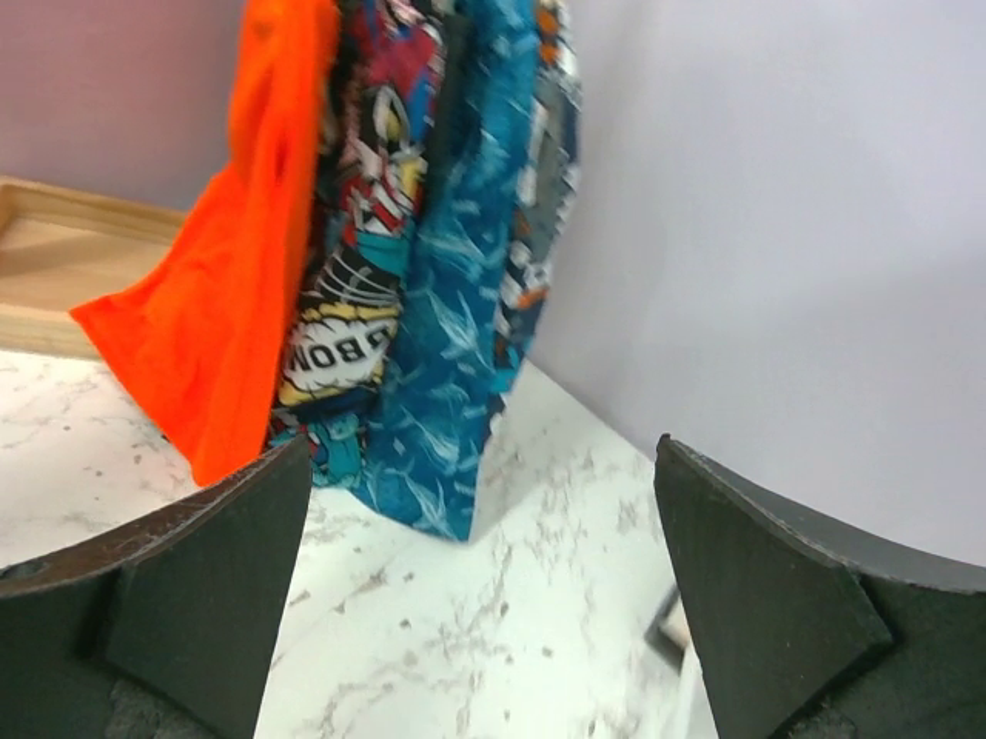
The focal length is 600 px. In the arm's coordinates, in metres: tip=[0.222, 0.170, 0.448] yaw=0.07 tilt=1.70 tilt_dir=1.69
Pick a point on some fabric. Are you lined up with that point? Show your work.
Fabric: pixel (473, 307)
Spot straight below the gripper: below the image
Offset right in the image ≈ 0.048 m
Offset up in the image ≈ 0.306 m
Image right, in the arm's axes = (cos(yaw), sin(yaw)) = (cos(0.07), sin(0.07)) = (0.998, 0.070)
Image up, in the arm's axes = (-sin(yaw), cos(yaw)) = (-0.070, 0.998)
Move = offset right × image right + offset up × image up = 0.048 × (0.998, 0.070) + 0.306 × (-0.070, 0.998) = (0.026, 0.309) m
New position = tip + move = (0.222, 0.170) + (0.026, 0.309) = (0.248, 0.479) m
Length of the move = √(0.026² + 0.309²) = 0.310 m
Lined up (within 0.02 m)? 0.310 ≥ 0.02, so no
